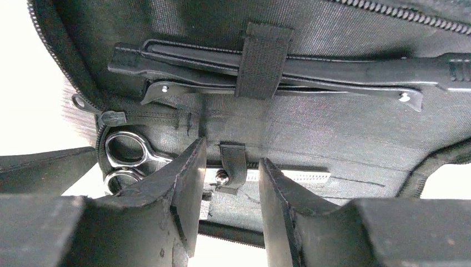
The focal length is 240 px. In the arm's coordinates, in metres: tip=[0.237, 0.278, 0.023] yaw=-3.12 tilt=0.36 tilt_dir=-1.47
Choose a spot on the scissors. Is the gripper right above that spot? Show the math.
Scissors: at (126, 171)
Where the gripper would land: (232, 160)
Gap right in the image ≈ -0.069 m
Gap up in the image ≈ -0.011 m
Image right, in the arm's axes = (cos(yaw), sin(yaw)) = (cos(-3.12), sin(-3.12)) = (-1.000, -0.022)
Image up, in the arm's axes = (-sin(yaw), cos(yaw)) = (0.022, -1.000)
Move = gap right * image right + gap up * image up = -0.069 * (-1.000, -0.022) + (-0.011) * (0.022, -1.000) = (0.069, 0.013) m
Target = tip + move = (0.237, 0.278) + (0.069, 0.013) = (0.306, 0.291) m
Length of the move = sqrt(0.069^2 + 0.013^2) = 0.070 m
Lined up (within 0.02 m)? 0.070 >= 0.02, so no
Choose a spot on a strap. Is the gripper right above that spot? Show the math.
Strap: at (267, 38)
Where the gripper would land: (232, 160)
Gap right in the image ≈ 0.016 m
Gap up in the image ≈ 0.074 m
Image right, in the arm's axes = (cos(yaw), sin(yaw)) = (cos(-3.12), sin(-3.12)) = (-1.000, -0.022)
Image up, in the arm's axes = (-sin(yaw), cos(yaw)) = (0.022, -1.000)
Move = gap right * image right + gap up * image up = 0.016 * (-1.000, -0.022) + 0.074 * (0.022, -1.000) = (-0.014, -0.074) m
Target = tip + move = (0.237, 0.278) + (-0.014, -0.074) = (0.223, 0.204) m
Length of the move = sqrt((-0.014)^2 + (-0.074)^2) = 0.075 m
Lined up (within 0.02 m)? 0.075 >= 0.02, so no
